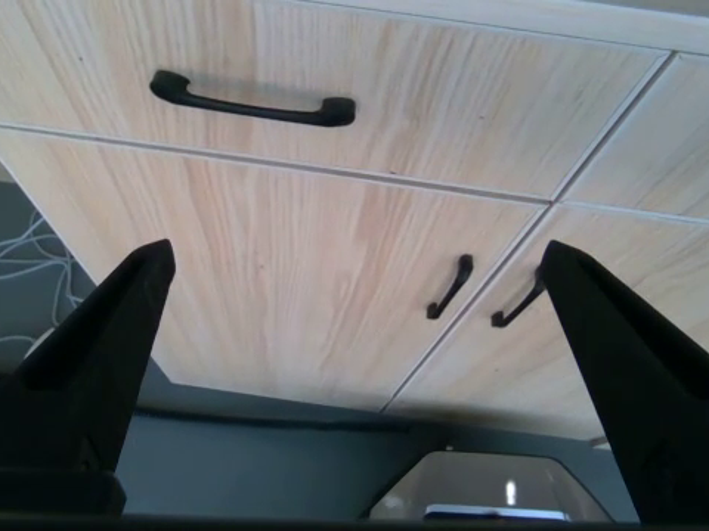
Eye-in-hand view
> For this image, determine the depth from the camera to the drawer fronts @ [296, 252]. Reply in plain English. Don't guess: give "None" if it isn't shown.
The z-distance from the camera to the drawer fronts @ [296, 252] is 18.8 in.
